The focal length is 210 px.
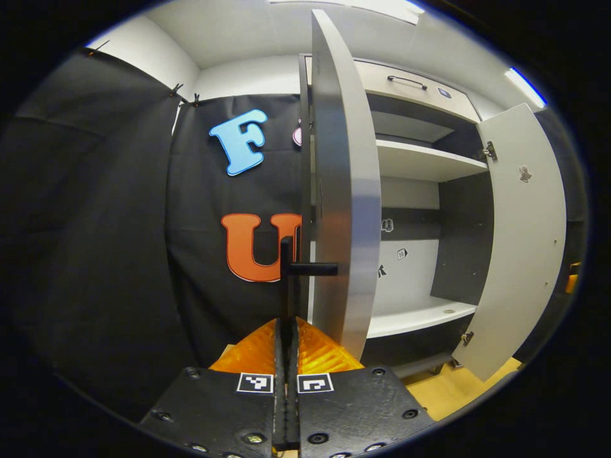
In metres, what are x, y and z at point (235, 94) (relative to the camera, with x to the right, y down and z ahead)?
(-0.308, -0.718, 0.713)

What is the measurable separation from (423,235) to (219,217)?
698 mm

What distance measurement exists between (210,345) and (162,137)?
3.464ft

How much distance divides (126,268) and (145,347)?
363 millimetres

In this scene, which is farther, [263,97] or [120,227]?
[263,97]

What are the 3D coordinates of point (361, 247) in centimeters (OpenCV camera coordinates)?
(3.2, 1.2, 11.2)

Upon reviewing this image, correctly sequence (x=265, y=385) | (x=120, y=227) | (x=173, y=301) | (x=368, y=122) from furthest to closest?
(x=173, y=301), (x=120, y=227), (x=368, y=122), (x=265, y=385)

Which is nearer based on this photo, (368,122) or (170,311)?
(368,122)

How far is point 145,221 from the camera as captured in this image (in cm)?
58.0

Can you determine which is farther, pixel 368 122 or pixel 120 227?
pixel 120 227

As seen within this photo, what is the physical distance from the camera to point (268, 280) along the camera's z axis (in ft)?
2.336

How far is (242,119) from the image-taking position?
704 mm

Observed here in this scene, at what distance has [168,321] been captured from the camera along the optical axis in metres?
0.618

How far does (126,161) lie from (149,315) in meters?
0.656

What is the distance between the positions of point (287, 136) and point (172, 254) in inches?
27.81

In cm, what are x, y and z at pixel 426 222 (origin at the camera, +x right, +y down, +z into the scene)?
(37.6, -2.2, 55.1)

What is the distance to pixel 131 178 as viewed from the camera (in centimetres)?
50.7

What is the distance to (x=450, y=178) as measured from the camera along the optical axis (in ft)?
1.496

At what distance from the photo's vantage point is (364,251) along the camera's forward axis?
0.113 m

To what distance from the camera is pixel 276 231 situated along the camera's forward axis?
0.715m

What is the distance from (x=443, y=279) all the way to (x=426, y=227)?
0.634 feet

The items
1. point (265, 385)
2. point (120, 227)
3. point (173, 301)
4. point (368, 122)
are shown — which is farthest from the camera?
point (173, 301)

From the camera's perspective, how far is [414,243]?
54.9cm
